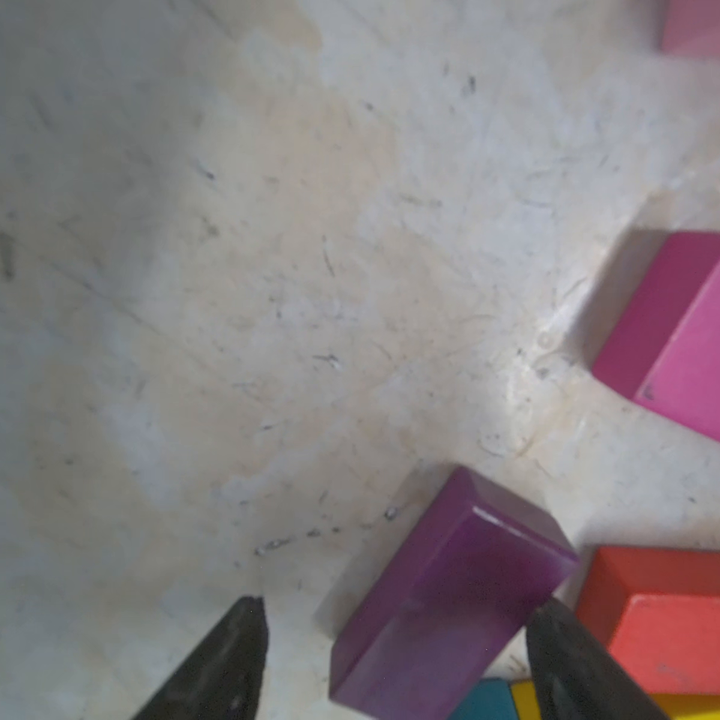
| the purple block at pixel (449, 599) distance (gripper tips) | 2.1cm |
